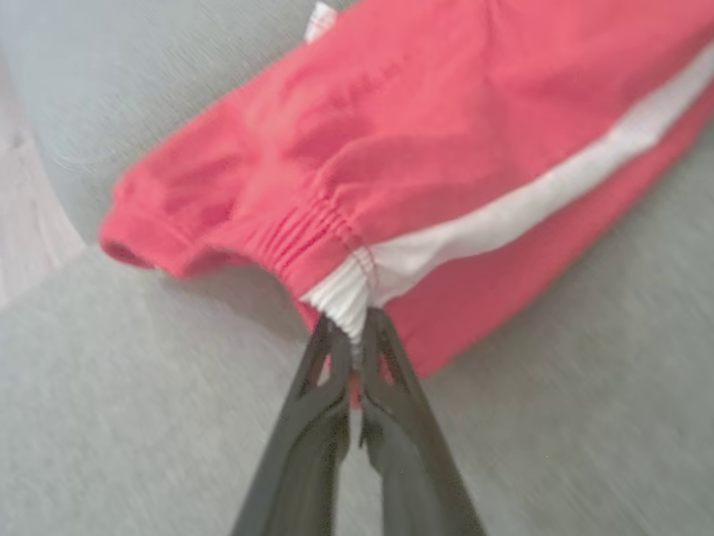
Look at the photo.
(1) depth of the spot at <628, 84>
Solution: 0.164 m
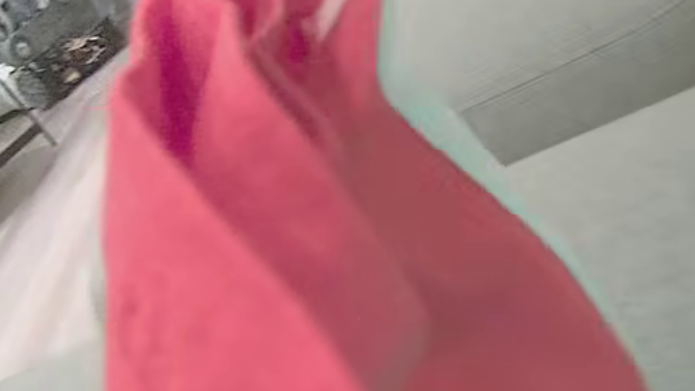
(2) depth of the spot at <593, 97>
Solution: 0.451 m
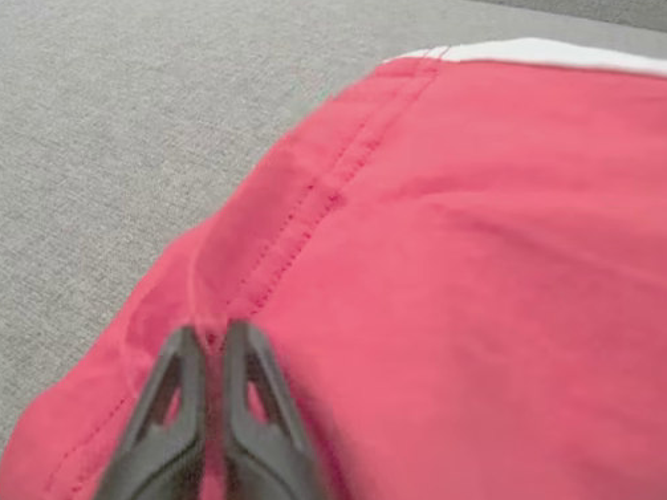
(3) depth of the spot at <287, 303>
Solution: 0.122 m
